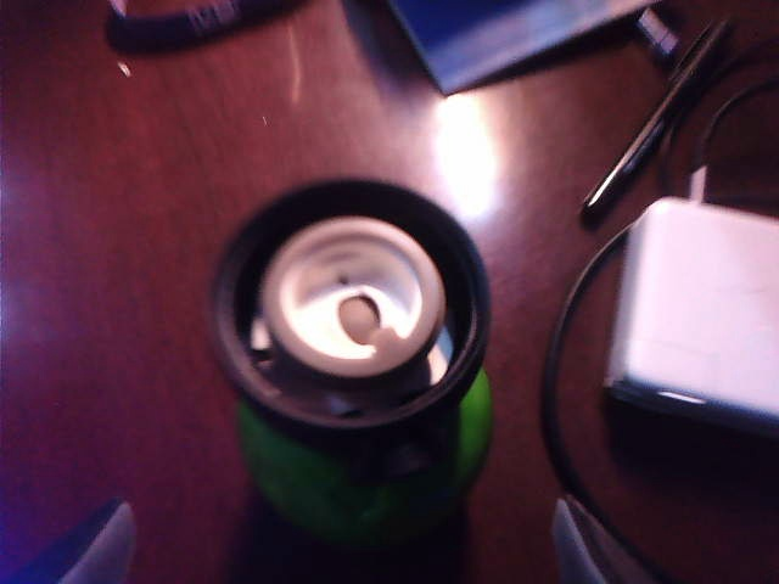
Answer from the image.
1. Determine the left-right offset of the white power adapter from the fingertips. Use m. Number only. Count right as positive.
0.116
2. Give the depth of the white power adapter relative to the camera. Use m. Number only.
0.202
